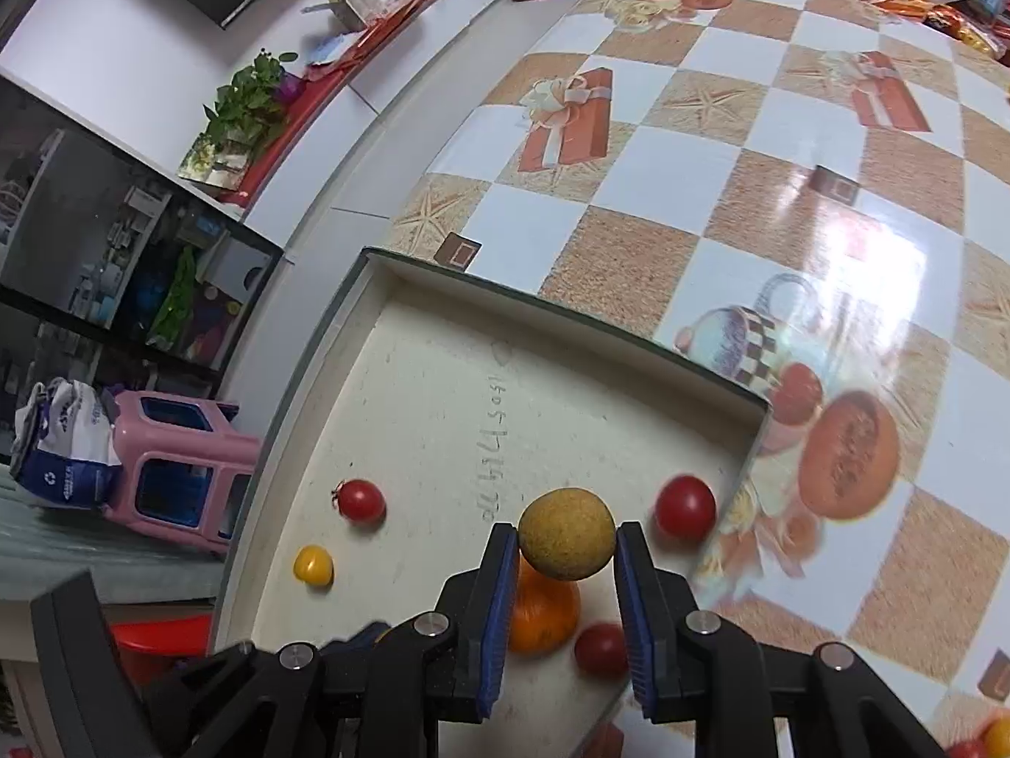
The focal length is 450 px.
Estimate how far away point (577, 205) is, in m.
0.218
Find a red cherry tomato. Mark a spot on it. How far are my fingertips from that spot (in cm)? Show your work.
Where the fingertips would meet: at (567, 548), depth ≈ 12.9 cm
Red cherry tomato: at (687, 511), depth ≈ 15.0 cm
Ahead = object depth − fingertip depth = 15.0 − 12.9 = 2.1 cm
Right of the fingertips ≈ 4.1 cm
Down from the fingertips ≈ -0.6 cm
Straight-line distance = √(ahead² + right² + down²) = √(2.1² + 4.1² + (-0.6)²) = 4.6 cm
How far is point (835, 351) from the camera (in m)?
0.162
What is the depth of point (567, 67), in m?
0.244
